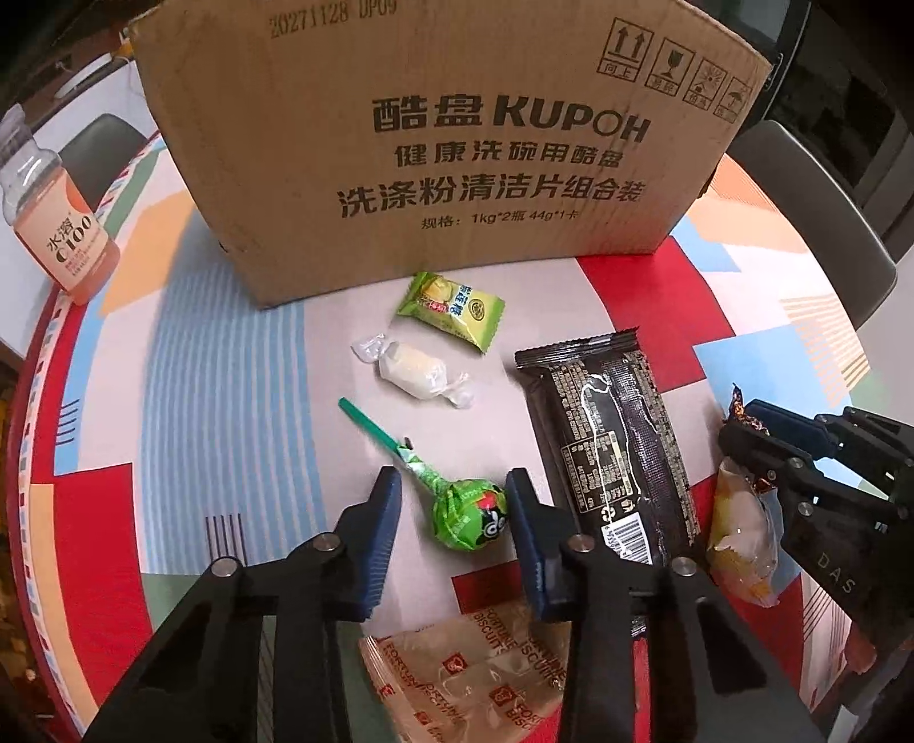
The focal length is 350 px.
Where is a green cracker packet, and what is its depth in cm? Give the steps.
Pixel: (461, 310)
Opposite edges: (442, 330), (462, 284)
Span in pixels = sqrt((462 - 442)**2 + (330 - 284)**2) = 50 px
Actual span ~ 2.2 cm
Distance = focal length * actual span / span in pixels = 350 * 2.2 / 50 = 15.4 cm
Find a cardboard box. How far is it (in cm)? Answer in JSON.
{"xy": [344, 143], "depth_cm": 8.5}
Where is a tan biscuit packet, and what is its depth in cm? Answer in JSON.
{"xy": [480, 676], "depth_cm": 7.2}
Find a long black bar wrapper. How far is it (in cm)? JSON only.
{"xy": [592, 390], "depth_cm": 12.8}
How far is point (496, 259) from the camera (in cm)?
16.2
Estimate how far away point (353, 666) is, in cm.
9.6
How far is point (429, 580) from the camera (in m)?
0.112
